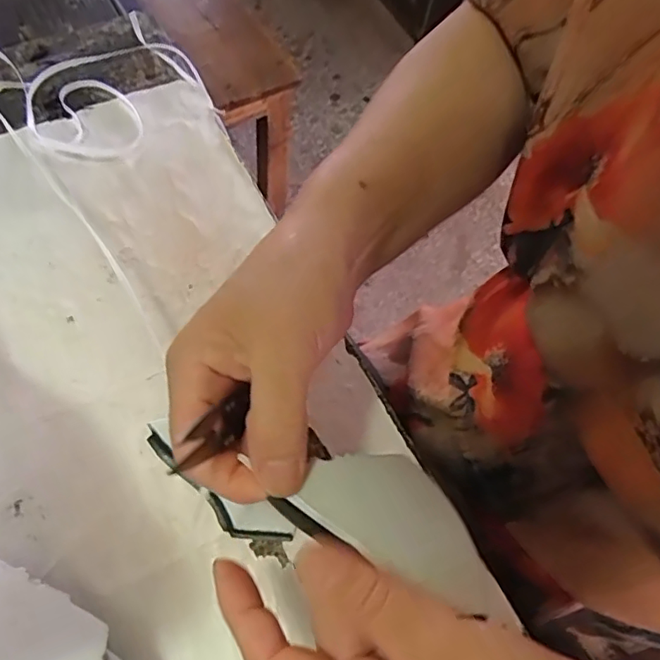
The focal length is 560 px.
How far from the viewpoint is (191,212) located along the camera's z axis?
386 millimetres

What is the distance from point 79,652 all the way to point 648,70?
34.4 cm

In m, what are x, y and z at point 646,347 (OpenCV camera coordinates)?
(0.143, 0.012, 0.278)

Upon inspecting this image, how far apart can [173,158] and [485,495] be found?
1.051 feet

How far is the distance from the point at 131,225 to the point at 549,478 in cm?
31.2

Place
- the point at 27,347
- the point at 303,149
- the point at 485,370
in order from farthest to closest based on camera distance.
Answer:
1. the point at 303,149
2. the point at 485,370
3. the point at 27,347

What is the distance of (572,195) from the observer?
32.0 centimetres

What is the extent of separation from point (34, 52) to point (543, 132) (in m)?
0.38

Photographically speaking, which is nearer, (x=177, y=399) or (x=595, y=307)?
(x=177, y=399)

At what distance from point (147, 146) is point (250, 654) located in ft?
1.15

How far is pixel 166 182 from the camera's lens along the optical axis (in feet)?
1.31

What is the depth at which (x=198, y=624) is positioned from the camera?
0.823ft

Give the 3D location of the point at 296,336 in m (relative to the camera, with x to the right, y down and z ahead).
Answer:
(-0.014, 0.004, 0.214)

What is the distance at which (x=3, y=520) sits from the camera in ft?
0.87

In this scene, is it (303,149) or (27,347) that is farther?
(303,149)

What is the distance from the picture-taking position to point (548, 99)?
30.5 centimetres

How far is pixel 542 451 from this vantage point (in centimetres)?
35.1

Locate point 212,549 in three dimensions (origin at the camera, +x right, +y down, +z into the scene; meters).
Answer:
(-0.062, 0.115, 0.271)

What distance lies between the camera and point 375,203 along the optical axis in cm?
28.3

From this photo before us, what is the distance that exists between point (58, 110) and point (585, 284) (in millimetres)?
375

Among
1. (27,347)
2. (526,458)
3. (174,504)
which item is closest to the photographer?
(174,504)

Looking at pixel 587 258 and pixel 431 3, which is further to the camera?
pixel 431 3

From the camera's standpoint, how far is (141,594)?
0.834 feet
